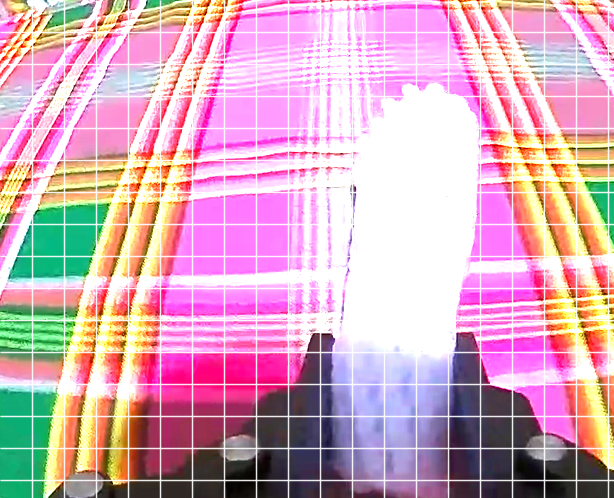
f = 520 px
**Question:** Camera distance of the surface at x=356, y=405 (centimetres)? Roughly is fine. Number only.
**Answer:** 10

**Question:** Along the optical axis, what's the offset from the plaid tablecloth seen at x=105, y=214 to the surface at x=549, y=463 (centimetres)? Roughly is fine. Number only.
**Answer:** -11

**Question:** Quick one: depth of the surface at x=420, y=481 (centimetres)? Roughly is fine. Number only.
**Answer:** 10

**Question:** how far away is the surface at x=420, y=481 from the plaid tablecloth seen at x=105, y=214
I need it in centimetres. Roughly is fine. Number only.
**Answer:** 14

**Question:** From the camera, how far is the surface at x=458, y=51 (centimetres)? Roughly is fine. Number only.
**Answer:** 22

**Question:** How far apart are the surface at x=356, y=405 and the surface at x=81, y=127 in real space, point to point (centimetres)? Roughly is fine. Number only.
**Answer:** 18

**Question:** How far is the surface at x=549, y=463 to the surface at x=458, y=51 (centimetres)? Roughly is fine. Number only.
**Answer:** 20

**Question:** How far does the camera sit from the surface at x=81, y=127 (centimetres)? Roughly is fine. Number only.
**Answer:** 22

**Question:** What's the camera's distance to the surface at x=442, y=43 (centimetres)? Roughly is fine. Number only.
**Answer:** 23

